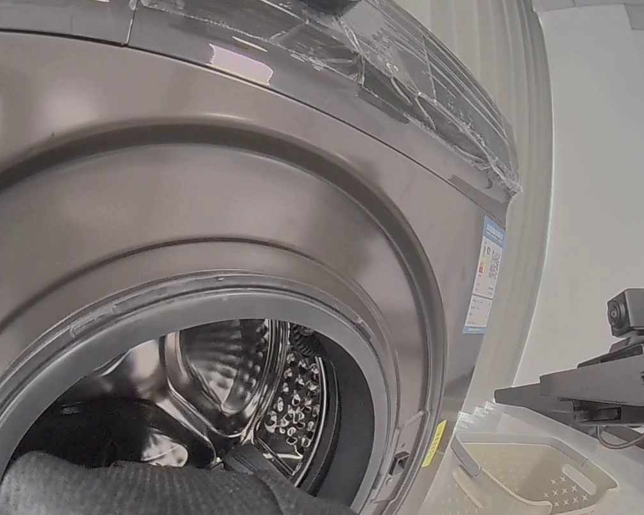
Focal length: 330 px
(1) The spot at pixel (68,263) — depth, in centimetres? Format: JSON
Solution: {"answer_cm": 10.7}
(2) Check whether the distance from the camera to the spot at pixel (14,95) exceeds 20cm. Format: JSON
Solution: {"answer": false}
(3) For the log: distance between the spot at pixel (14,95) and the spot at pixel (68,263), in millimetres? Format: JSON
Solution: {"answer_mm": 69}
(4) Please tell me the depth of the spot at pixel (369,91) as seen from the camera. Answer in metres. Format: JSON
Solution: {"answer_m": 0.191}
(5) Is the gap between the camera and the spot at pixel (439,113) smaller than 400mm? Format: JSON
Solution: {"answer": true}
